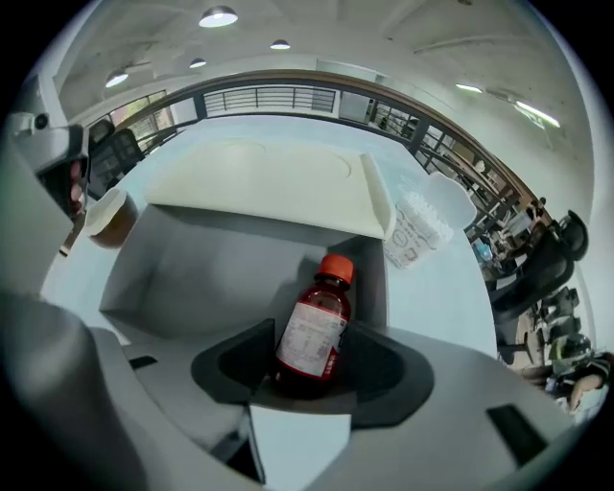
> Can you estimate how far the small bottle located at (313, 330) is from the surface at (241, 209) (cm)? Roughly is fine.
10 centimetres
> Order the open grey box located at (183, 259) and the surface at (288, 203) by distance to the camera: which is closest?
The surface at (288, 203)
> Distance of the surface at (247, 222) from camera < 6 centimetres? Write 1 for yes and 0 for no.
0
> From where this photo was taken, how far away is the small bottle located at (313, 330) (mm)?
84 millimetres
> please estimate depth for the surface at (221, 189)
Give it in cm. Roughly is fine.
11 centimetres
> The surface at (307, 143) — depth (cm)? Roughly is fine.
17 centimetres
